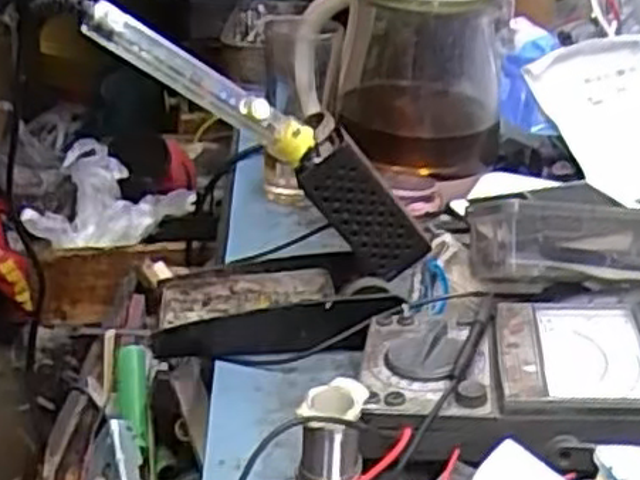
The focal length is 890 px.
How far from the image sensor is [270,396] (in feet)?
1.80

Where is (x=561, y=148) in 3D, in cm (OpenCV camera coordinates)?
(23.6, -9.0, 84.9)

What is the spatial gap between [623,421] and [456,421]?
0.08m

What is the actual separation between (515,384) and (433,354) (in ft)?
0.18

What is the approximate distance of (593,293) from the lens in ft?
1.88

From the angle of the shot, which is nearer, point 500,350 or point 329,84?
point 500,350

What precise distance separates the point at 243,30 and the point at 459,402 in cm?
66.8

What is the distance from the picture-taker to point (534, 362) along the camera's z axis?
0.48 metres

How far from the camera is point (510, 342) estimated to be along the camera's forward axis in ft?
1.63

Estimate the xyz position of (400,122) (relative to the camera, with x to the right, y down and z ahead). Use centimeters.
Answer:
(6.8, -9.8, 73.6)

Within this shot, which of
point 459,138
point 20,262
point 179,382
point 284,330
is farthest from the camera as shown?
point 20,262

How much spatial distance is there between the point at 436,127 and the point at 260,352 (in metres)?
0.27

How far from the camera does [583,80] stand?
0.82m

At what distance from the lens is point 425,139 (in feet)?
2.43

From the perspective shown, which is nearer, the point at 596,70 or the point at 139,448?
the point at 139,448

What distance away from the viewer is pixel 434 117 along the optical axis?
0.73 m

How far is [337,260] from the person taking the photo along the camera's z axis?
62.8 centimetres

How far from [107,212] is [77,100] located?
3.482 ft

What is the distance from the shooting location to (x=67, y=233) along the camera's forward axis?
3.197 ft

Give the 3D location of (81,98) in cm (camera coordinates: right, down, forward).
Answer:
(-51.5, -30.8, 197.1)

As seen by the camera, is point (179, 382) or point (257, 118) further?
point (179, 382)

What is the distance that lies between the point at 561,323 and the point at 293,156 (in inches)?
7.61

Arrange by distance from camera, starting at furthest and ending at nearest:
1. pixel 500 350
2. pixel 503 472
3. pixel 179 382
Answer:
pixel 179 382 > pixel 500 350 > pixel 503 472
